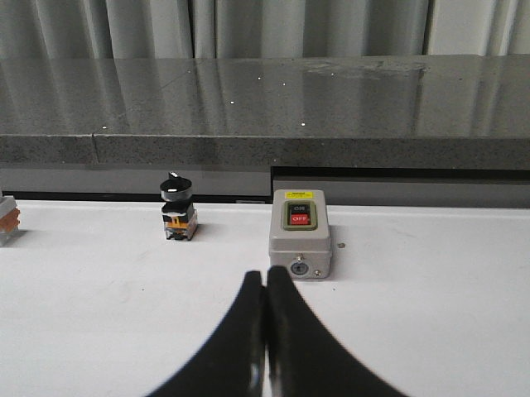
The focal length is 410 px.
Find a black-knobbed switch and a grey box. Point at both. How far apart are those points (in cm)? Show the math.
Black-knobbed switch: at (178, 211), depth ≈ 44.6 cm
Grey box: at (300, 233), depth ≈ 38.1 cm
Offset in the image plane ≈ 12.8 cm
Depth offset = 44.6 - 38.1 = 6.5 cm
Total distance = √(offset in the image plane² + depth offset²) = √(12.8² + 6.5²) = 14.4 cm
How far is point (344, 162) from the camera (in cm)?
49.3
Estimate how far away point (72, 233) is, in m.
0.49
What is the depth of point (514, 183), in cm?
49.7
